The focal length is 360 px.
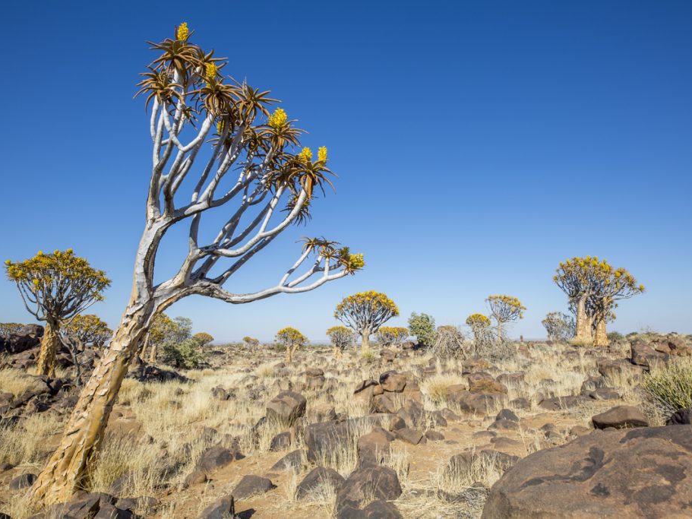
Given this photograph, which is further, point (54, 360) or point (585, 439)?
point (54, 360)

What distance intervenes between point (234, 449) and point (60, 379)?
8.37m

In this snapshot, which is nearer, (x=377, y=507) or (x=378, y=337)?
(x=377, y=507)

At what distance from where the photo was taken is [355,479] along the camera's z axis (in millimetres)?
4330

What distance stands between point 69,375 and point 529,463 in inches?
624

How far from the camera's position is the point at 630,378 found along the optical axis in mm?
9648

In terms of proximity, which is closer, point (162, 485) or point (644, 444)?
point (644, 444)

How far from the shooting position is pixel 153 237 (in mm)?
4848

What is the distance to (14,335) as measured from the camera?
56.9 feet

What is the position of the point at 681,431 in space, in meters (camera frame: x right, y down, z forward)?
(2.66, 1.37, 2.96)

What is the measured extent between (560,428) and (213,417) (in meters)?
7.96

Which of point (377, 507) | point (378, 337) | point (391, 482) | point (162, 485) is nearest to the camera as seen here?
point (377, 507)

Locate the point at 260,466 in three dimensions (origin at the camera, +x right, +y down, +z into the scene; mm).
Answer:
(-1440, 3497, 6108)

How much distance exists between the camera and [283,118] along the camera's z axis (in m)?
5.90

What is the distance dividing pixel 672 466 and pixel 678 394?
4943mm

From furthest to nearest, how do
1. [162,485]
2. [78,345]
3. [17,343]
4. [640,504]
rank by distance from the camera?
[17,343]
[78,345]
[162,485]
[640,504]

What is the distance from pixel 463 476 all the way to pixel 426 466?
1.00 metres

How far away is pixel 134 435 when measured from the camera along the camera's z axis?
7570 mm

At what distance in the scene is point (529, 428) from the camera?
23.0 ft

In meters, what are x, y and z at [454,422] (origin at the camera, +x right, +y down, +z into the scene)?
(2.32, 3.50, 7.88)

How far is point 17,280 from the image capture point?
11.5m

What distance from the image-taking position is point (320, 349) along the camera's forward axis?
43.4 meters

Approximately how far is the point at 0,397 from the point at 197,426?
5.27 m
